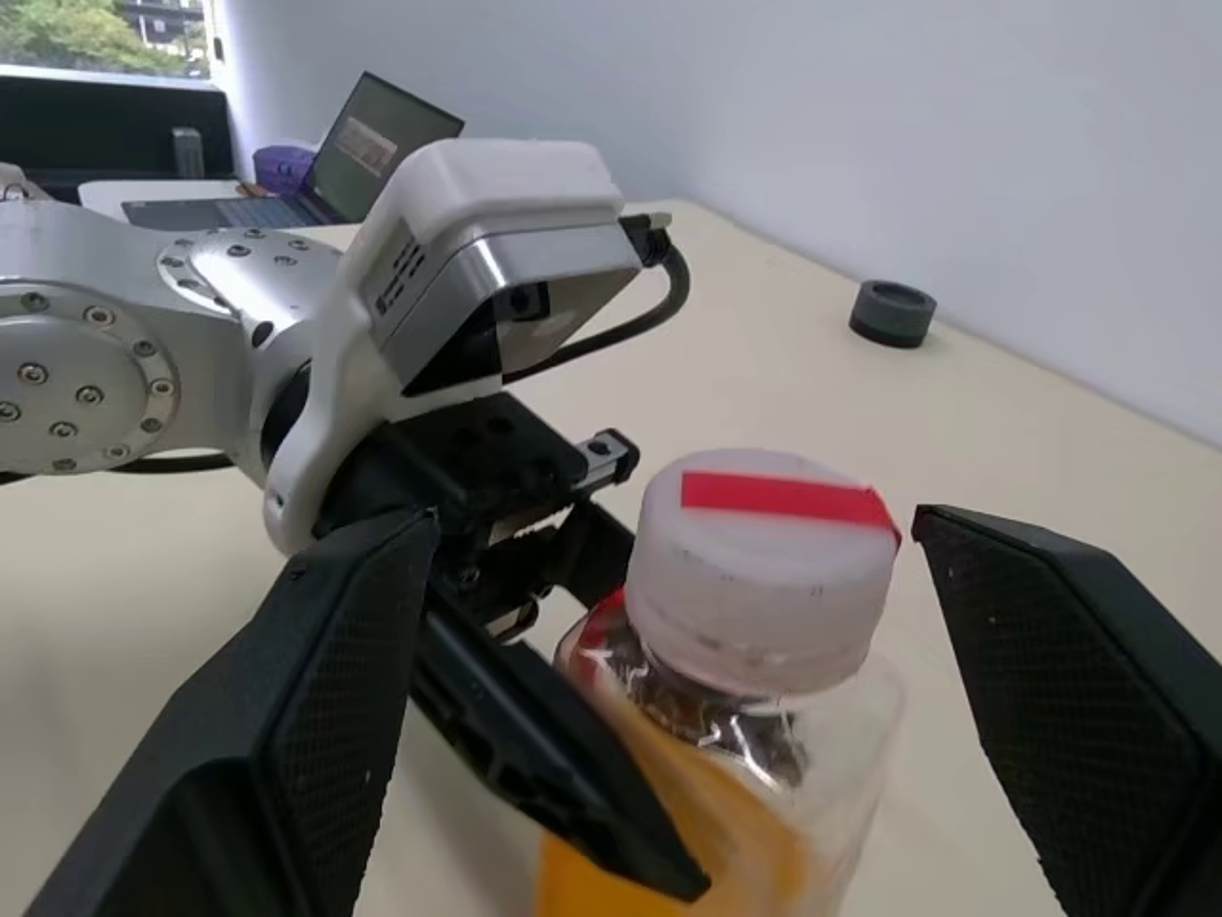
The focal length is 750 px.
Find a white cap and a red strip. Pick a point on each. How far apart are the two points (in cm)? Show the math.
White cap: at (753, 593), depth ≈ 9.9 cm
Red strip: at (707, 488), depth ≈ 11.4 cm
Difference in the image plane ≈ 1.4 cm
Depth difference = 11.4 − 9.9 = 1.5 cm
Total distance = √(difference in the image plane² + depth difference²) = √(1.4² + 1.5²) = 2.1 cm
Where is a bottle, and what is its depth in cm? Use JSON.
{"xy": [728, 663], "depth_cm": 10.6}
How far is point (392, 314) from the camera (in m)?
0.14
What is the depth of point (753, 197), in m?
0.77
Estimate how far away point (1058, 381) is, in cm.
58.9
